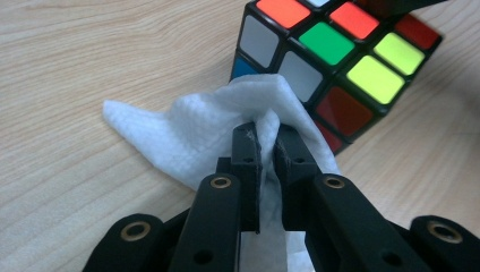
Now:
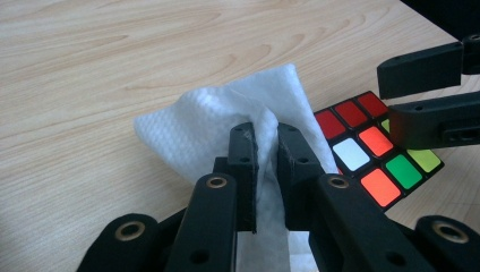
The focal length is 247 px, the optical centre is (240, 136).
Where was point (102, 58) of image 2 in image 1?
out of view
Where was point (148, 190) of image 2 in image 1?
[53, 134]
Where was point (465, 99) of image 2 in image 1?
moved
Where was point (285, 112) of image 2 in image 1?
moved
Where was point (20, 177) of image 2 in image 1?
out of view
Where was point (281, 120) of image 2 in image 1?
moved
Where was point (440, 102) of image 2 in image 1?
moved
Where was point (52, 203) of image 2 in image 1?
out of view
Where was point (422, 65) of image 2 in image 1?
moved
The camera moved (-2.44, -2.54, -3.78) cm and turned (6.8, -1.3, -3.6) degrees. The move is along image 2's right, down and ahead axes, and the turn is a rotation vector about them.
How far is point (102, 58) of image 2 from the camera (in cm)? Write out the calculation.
In image 1: out of view, so can't triangulate
Depth ≈ 19.3 cm
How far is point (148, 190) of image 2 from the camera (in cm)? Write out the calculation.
In image 1: (53, 134)
Lens distortion: small
Corrected for the turn = (53, 134) rotated by (-6.8, 1.3, 3.6) degrees = (61, 152)
Disparity in x = 61 - 148 = -87 px
Pixels from centre = 61 - 240 = -179 px
Depth = (focal length × move right - pixels from centre × move ahead) / disparity = (247 × (-2.44) - (-179) × (-3.78)) / (-87) = (-602.68 - 676.62) / (-87) = -1279.3 / (-87) = 14.7 cm
